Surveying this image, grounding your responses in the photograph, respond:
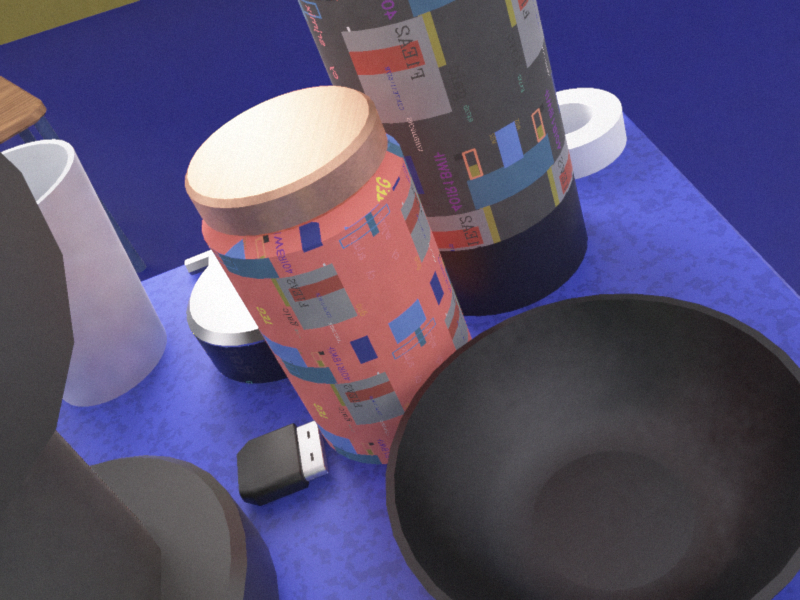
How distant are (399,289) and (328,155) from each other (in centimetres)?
5.3

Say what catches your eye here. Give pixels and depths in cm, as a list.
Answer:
- jar (330, 258): 25.3 cm
- bowl (603, 458): 29.1 cm

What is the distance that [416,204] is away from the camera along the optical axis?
27.7cm

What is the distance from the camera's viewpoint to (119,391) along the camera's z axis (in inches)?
16.30

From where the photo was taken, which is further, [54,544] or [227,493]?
[227,493]

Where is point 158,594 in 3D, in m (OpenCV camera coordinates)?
(-0.080, 0.098, 0.269)

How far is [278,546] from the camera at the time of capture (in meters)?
0.314

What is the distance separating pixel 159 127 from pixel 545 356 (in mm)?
2533

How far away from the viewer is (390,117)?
12.20 inches

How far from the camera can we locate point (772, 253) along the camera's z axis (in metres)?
1.362

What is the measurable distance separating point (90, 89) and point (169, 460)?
10.300 ft

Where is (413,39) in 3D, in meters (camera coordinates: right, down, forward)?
(0.005, -0.092, 0.285)

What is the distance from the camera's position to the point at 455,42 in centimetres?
28.7

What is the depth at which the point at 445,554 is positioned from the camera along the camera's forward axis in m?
0.259

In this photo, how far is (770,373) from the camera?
25.5cm

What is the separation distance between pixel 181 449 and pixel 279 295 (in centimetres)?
14.3

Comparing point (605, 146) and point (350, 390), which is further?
point (605, 146)

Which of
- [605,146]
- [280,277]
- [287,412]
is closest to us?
[280,277]
